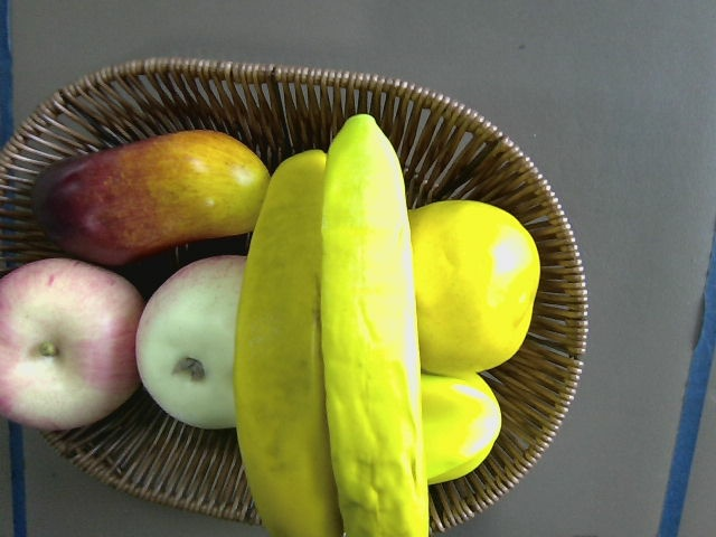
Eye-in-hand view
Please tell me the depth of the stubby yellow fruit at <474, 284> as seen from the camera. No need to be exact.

Estimated at 20 centimetres.

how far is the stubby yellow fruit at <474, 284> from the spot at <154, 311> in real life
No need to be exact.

Close to 14 centimetres.

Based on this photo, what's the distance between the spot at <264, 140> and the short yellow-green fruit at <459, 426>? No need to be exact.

Approximately 17 centimetres.

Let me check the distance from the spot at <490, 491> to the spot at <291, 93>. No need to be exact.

Estimated: 21 centimetres.

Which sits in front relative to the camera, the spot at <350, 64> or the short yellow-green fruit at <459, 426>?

The short yellow-green fruit at <459, 426> is nearer the lens.

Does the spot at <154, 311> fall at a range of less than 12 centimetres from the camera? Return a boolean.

false

